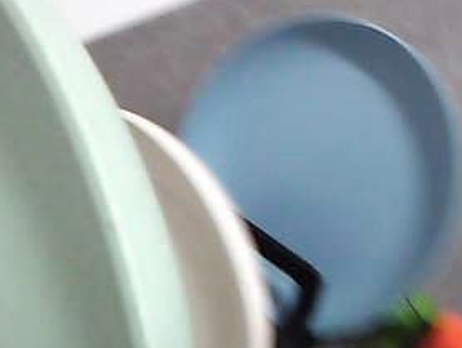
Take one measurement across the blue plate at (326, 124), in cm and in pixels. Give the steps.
Physical span ≈ 18.5 cm
Edge pixels: (260, 32), (424, 277)
Span in the image = √((424 - 260)² + (277 - 32)²) = 295 px
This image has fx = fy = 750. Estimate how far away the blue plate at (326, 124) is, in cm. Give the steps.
Depth = focal length × physical span / span in the image = 750 × 18.5 / 295 = 47.0 cm
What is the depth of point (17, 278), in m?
0.17
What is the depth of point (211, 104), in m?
0.51
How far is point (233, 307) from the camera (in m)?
0.33
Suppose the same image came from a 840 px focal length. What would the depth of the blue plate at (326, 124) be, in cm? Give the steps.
Depth = focal length × physical span / span in the image = 840 × 18.5 / 295 = 52.7 cm
